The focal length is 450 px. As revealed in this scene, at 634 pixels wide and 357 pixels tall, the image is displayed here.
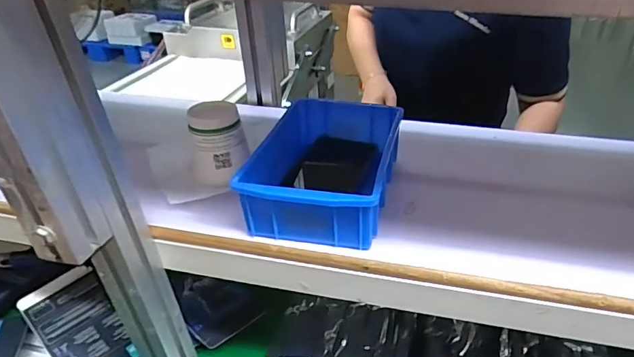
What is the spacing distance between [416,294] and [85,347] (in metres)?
0.43

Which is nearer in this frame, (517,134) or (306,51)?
(517,134)

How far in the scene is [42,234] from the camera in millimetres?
367

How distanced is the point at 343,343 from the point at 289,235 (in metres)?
0.22

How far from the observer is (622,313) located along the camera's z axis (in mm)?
341

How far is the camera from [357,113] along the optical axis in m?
0.53

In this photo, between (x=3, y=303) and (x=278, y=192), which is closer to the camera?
(x=278, y=192)

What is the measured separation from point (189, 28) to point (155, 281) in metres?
1.37

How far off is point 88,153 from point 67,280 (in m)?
0.36

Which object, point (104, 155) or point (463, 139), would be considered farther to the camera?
point (463, 139)

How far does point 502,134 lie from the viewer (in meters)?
0.58

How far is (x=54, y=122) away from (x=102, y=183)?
0.07 metres

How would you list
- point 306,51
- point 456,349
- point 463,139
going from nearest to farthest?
point 456,349
point 463,139
point 306,51

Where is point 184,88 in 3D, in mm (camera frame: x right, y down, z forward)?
(-403, -277, 1465)

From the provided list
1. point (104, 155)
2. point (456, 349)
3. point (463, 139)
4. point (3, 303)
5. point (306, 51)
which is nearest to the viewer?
point (104, 155)

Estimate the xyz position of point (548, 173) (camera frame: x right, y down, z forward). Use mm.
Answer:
(305, -7, 561)

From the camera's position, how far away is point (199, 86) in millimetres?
1498

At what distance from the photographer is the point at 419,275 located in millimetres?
384

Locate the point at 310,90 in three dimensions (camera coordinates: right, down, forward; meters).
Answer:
(-0.017, -0.350, 1.824)

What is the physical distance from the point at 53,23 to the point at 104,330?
41.2 centimetres

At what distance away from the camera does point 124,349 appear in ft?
1.92

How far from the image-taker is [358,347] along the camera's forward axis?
0.56 m

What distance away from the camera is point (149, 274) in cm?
46.1
